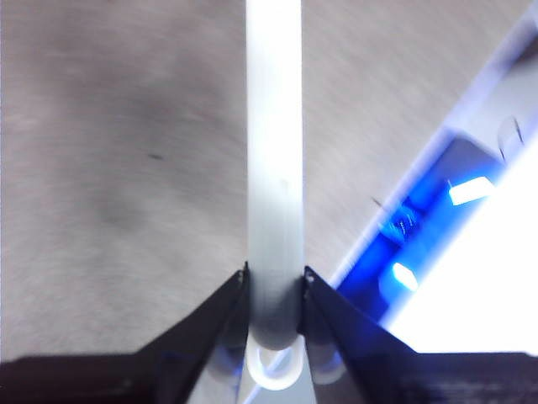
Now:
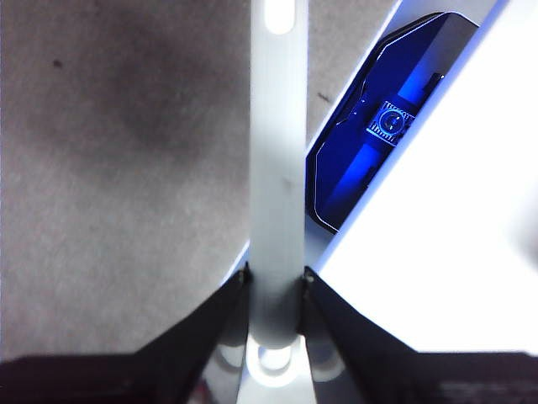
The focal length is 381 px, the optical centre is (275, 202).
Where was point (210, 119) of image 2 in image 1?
hidden
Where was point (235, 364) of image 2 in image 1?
moved
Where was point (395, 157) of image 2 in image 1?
[437, 259]
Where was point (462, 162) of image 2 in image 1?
[498, 269]
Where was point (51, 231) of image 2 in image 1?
[116, 302]
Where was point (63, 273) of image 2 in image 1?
[119, 346]
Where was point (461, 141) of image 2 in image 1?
[496, 250]
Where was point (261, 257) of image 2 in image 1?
moved
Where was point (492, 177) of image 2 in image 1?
[524, 284]
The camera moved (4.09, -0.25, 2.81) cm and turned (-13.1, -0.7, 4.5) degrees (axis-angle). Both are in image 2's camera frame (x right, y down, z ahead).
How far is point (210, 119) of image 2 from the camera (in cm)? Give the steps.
Match in image 1: hidden, so can't triangulate
Estimated depth ≈ 22.6 cm
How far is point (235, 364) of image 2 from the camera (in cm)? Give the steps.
Match in image 1: it moved, so can't triangulate
Estimated depth ≈ 10.9 cm
